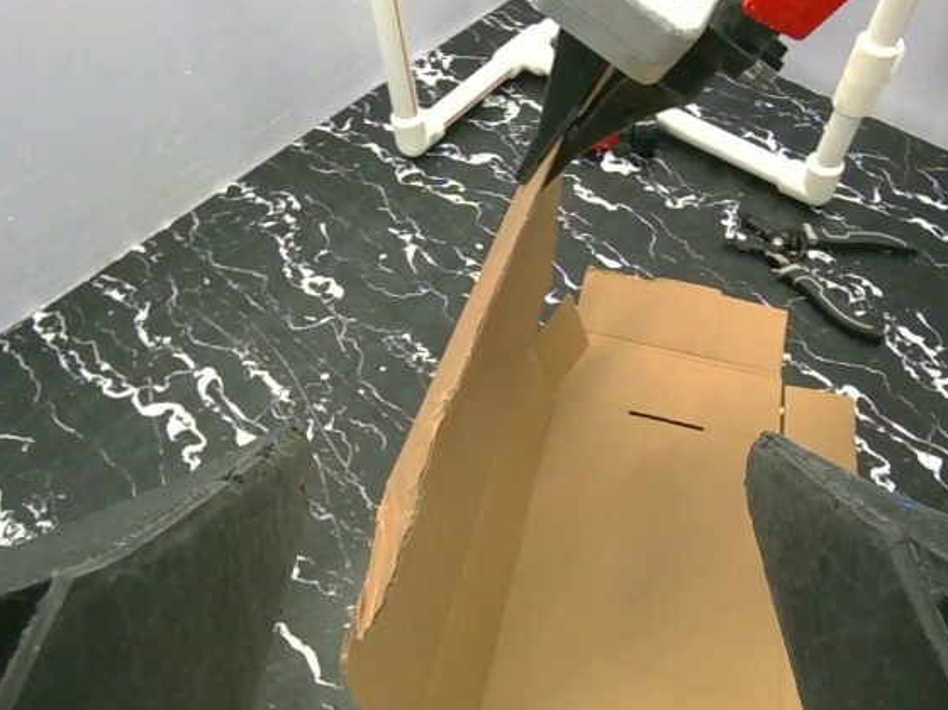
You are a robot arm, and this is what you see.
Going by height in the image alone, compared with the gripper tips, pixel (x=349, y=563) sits lower.
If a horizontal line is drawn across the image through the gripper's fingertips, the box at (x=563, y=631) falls below it.
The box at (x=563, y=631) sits 0.376 meters from the gripper's fingertips.
